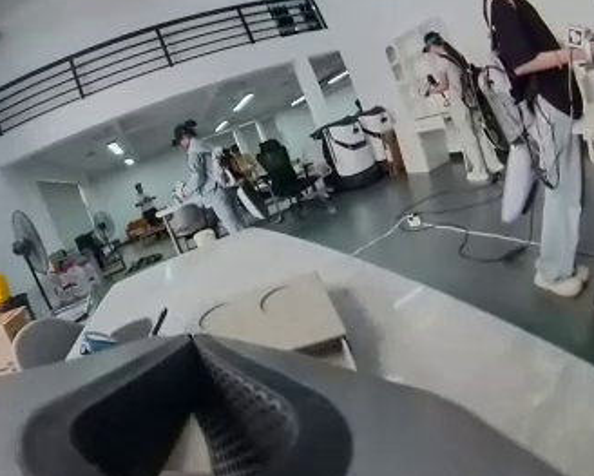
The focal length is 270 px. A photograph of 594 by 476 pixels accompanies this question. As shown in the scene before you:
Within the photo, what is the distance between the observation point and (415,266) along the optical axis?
1888 millimetres

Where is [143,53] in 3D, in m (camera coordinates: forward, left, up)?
(3.164, 2.185, 2.880)

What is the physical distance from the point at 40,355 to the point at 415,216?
268.3cm

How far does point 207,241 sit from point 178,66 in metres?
2.805

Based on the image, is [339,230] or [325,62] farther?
[325,62]

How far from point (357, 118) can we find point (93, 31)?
4.419 m

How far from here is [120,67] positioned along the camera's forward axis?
304.2cm

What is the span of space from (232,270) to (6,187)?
427.0cm

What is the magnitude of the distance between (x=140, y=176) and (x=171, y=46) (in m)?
4.220

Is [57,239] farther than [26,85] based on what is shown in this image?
Yes

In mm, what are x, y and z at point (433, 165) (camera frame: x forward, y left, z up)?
(3748, -1905, 925)

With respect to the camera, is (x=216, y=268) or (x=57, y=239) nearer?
(x=216, y=268)

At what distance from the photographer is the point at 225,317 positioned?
0.446m

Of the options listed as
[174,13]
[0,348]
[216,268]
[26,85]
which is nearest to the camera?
[216,268]

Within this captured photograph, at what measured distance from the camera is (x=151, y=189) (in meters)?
6.723

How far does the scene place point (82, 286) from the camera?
299.5 cm

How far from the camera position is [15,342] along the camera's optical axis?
450 millimetres

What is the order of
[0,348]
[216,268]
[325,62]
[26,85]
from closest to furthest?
[216,268], [0,348], [26,85], [325,62]

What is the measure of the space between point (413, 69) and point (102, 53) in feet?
15.147

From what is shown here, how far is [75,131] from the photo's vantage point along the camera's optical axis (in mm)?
2780

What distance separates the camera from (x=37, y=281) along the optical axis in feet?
6.650

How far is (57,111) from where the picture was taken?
2589mm

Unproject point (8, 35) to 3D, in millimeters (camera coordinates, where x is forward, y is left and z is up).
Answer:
(1952, 4289, 3232)
